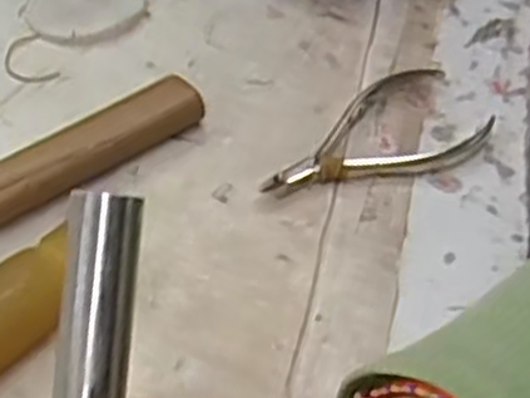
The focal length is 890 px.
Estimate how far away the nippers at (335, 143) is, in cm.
36.0
